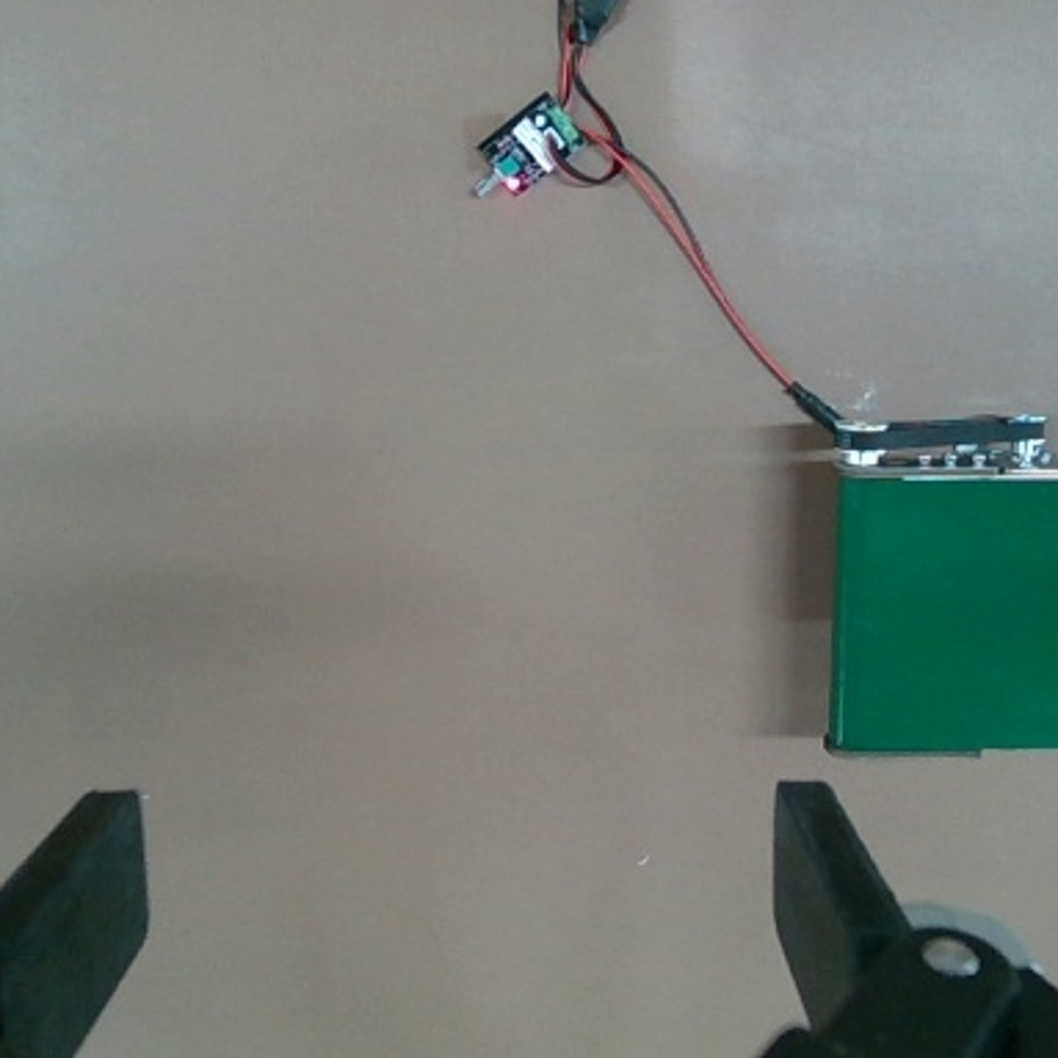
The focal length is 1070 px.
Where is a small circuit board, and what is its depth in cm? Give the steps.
Position in the image: (540, 133)
Endpoints: (473, 191), (568, 115)
Apparent span = sqrt((568 - 473)**2 + (191 - 115)**2) = 122 px
True span ~ 6.7 cm
Distance = focal length * true span / apparent span = 1070 * 6.7 / 122 = 58.8 cm
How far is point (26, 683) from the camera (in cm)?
63.5
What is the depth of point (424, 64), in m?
0.59
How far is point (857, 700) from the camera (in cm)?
56.9
